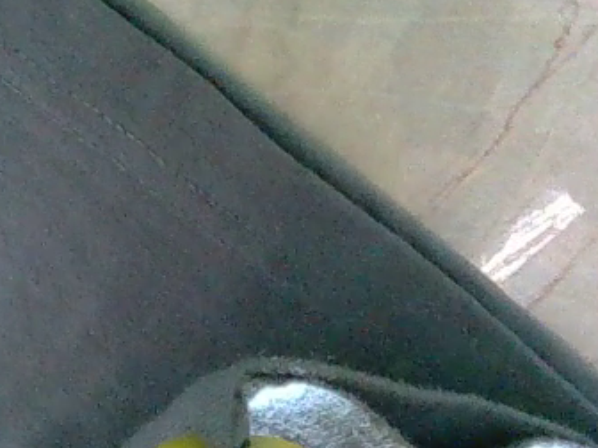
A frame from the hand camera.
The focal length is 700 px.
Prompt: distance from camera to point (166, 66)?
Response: 10.9 centimetres

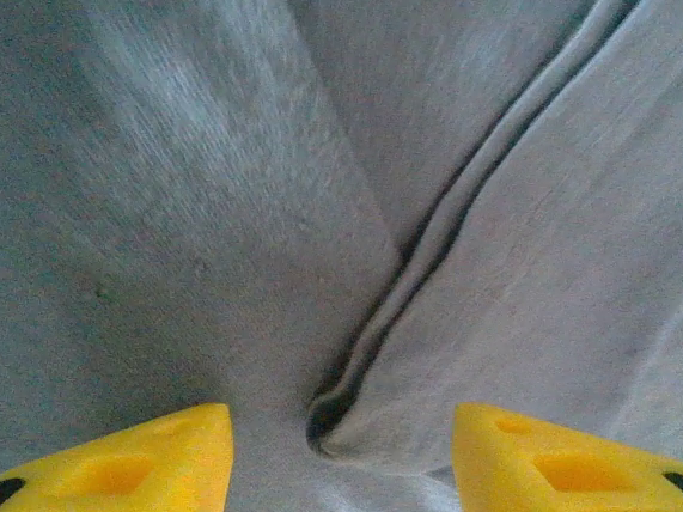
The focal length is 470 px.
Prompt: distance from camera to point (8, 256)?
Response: 7.1 centimetres

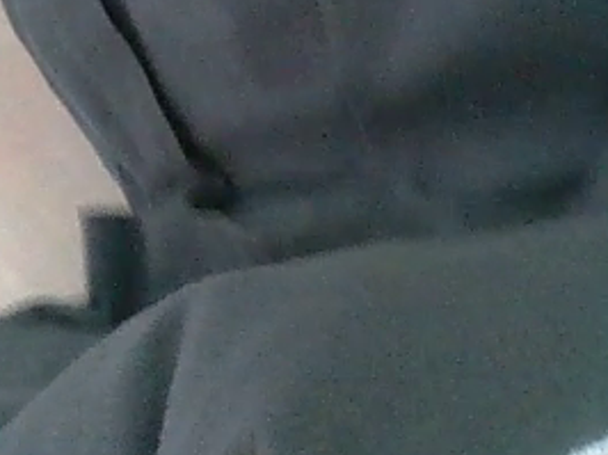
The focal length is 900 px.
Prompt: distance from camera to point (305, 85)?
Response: 25.5 centimetres

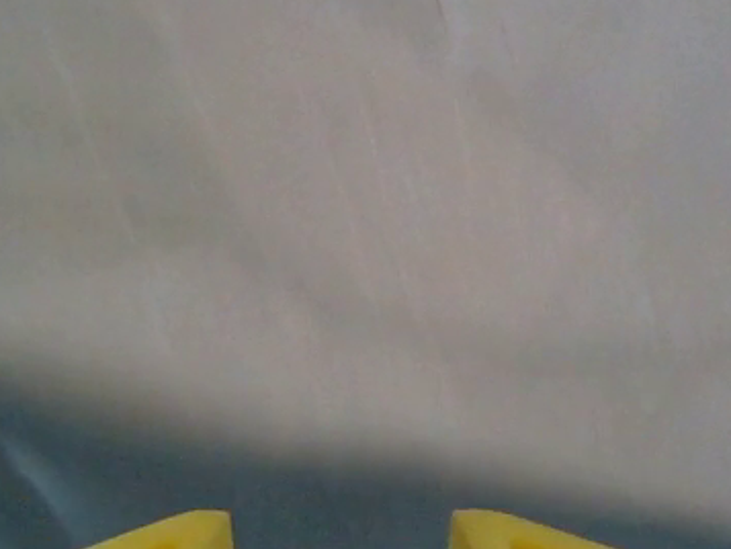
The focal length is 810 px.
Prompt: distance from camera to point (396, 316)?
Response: 19.3 centimetres

